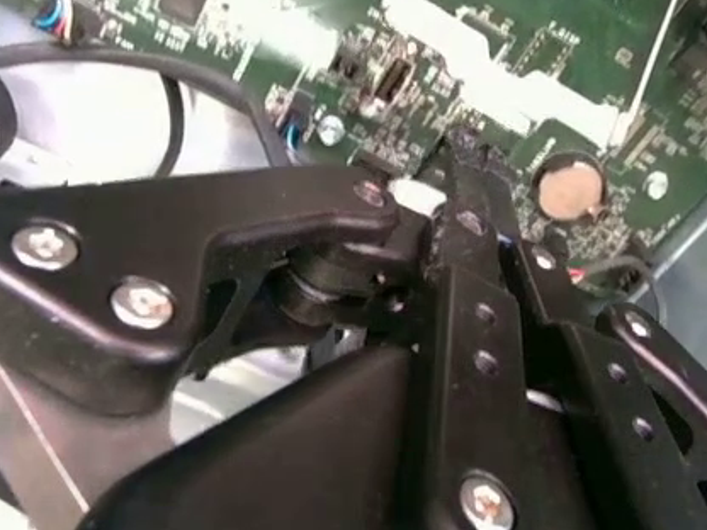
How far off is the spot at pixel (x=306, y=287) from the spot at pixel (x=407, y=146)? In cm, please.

About 10.2 centimeters, straight-line.

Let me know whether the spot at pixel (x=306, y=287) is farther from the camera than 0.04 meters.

yes

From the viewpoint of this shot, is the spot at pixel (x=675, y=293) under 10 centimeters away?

no

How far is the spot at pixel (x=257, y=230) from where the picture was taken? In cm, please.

Close to 9.3 centimeters.

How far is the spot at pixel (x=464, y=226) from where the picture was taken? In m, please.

0.120 meters.

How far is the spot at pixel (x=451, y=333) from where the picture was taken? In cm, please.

The spot at pixel (x=451, y=333) sits about 8.4 centimeters away.

